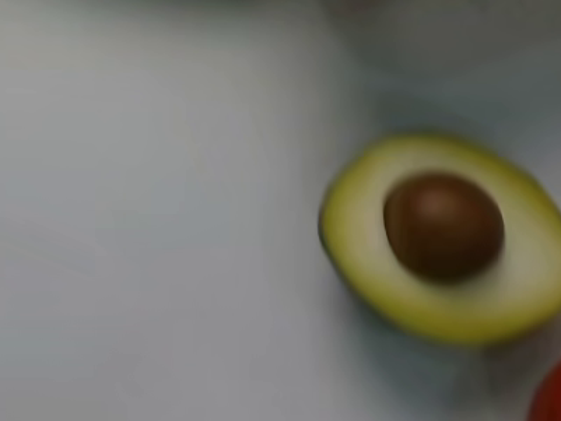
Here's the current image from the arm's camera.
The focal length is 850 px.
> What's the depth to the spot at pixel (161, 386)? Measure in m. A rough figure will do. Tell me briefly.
0.30 meters.
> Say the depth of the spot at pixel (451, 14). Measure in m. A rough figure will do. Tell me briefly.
Its depth is about 0.30 meters.
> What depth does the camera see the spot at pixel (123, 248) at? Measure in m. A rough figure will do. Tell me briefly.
The spot at pixel (123, 248) sits about 0.30 meters away.
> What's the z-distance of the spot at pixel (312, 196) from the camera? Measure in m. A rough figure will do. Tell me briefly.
0.30 meters, roughly.
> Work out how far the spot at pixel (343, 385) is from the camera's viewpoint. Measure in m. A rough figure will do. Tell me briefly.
About 0.30 meters from the camera.
